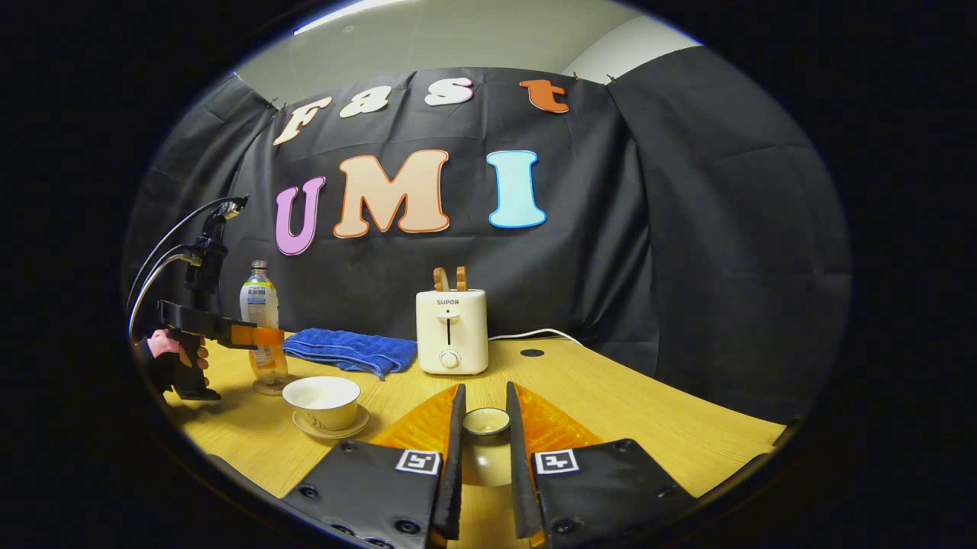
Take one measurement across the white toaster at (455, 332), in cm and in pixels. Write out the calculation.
Physical size ≈ 12.6 cm
Edges: (417, 334), (486, 331)
Apparent size = √((486 - 417)² + (334 - 331)²) = 69 px
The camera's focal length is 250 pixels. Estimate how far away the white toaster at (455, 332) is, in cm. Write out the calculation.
Depth = focal length · physical size / apparent size = 250 · 12.6 / 69 = 45.7 cm
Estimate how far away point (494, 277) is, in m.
0.71
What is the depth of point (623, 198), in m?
0.66
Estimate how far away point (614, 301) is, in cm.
67.0
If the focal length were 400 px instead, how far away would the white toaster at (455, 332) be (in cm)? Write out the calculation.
Depth = focal length · physical size / apparent size = 400 · 12.6 / 69 = 73.0 cm
